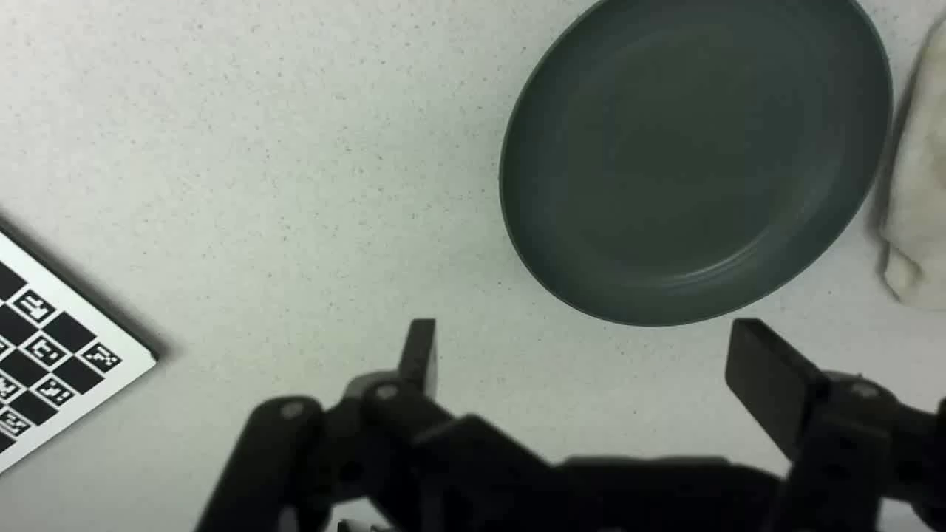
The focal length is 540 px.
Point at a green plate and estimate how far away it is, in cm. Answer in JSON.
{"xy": [701, 120], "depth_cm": 37.1}
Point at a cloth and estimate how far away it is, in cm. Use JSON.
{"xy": [914, 231], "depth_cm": 42.4}
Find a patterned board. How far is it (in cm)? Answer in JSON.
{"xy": [74, 359], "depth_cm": 44.1}
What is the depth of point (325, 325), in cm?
45.6
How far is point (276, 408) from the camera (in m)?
0.11
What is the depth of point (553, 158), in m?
0.38
